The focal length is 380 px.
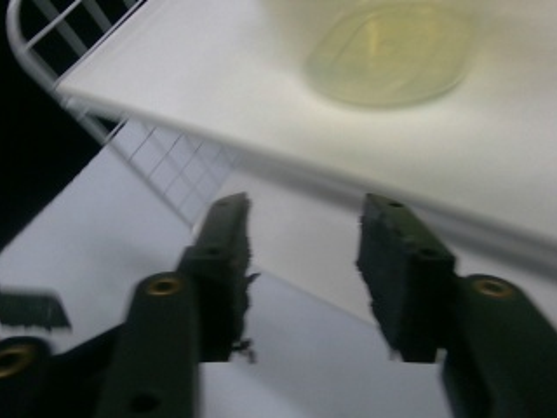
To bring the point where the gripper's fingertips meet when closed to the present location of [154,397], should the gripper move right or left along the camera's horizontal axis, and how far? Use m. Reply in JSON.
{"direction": "left", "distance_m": 0.021}

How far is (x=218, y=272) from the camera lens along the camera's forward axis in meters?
0.07

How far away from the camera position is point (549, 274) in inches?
10.53

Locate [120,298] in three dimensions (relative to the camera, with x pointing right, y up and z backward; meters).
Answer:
(-0.160, -0.091, -0.378)

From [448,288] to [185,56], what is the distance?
190 millimetres

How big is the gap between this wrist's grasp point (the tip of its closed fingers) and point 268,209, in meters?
0.26

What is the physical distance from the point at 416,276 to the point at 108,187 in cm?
47.3

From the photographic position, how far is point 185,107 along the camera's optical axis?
183mm

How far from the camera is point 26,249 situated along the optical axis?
0.46 metres

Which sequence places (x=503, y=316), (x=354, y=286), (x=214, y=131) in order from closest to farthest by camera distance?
(x=503, y=316), (x=214, y=131), (x=354, y=286)

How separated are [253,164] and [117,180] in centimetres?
19.4

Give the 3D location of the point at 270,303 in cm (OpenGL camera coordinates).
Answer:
(-0.7, -8.3, -33.0)

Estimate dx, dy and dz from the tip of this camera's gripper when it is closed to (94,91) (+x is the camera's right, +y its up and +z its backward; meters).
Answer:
(-0.111, 0.074, -0.101)

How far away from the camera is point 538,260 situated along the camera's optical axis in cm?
27.4

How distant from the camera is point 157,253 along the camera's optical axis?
1.298 ft

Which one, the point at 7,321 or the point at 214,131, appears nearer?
the point at 214,131

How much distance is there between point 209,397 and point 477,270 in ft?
0.75

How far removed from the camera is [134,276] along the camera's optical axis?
0.39 metres

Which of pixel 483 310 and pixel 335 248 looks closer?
pixel 483 310

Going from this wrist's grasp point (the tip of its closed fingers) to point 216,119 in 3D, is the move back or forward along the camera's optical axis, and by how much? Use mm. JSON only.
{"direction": "forward", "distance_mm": 60}

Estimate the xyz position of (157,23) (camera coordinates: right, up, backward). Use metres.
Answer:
(-0.078, 0.119, -0.240)

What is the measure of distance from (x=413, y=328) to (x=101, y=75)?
0.727 feet

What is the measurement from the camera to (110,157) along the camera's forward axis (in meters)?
0.51

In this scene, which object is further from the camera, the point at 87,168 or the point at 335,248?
the point at 87,168

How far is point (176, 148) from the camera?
1.555ft

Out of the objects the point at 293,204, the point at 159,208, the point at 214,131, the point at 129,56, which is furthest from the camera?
the point at 159,208

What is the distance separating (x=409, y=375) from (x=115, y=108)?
261mm
